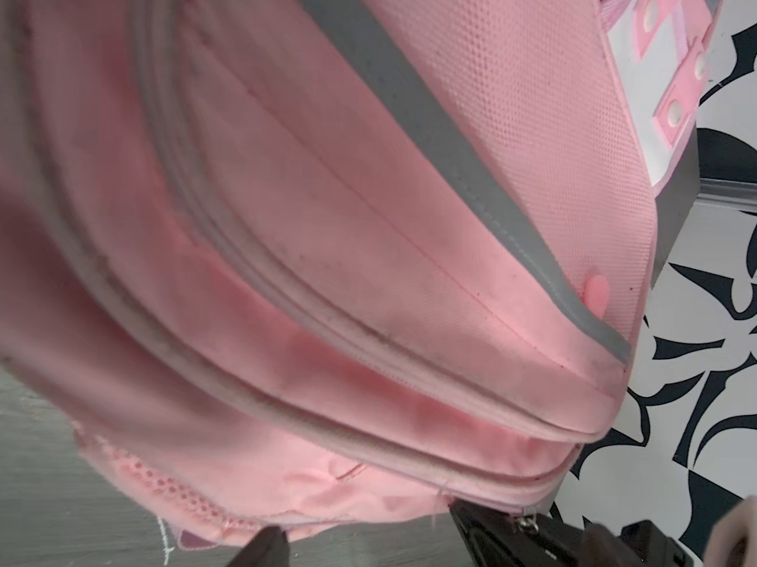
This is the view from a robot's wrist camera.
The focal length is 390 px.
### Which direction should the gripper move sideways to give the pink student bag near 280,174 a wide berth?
right

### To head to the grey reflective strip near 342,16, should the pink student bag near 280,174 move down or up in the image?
up

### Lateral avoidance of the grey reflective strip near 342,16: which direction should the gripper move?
right

